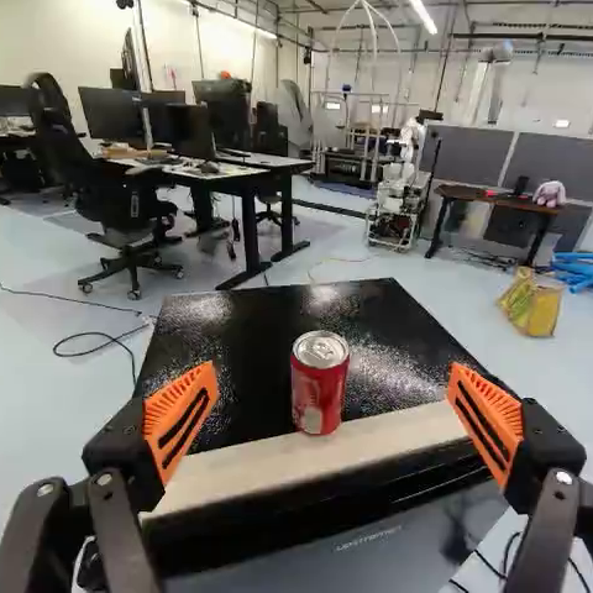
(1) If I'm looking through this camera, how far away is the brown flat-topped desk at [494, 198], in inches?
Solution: 102.6 inches
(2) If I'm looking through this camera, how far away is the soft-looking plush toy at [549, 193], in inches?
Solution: 96.2 inches
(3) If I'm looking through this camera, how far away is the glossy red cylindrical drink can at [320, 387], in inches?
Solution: 11.0 inches
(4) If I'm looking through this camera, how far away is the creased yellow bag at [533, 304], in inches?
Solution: 74.6 inches
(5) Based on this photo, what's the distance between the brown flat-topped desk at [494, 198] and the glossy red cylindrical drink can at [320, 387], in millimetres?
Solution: 2945 millimetres
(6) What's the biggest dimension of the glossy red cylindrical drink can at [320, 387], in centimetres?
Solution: 11.0 centimetres
